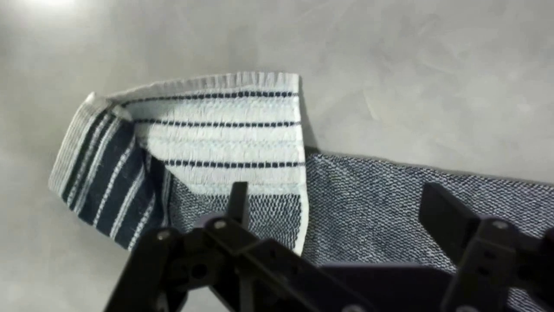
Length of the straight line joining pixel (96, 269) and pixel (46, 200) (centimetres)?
8.5
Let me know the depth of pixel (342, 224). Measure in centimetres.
31.3
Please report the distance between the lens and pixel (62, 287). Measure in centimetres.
32.9
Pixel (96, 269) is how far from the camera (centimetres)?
32.7
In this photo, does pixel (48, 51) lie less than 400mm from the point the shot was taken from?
Yep.
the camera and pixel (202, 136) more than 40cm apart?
Nope.
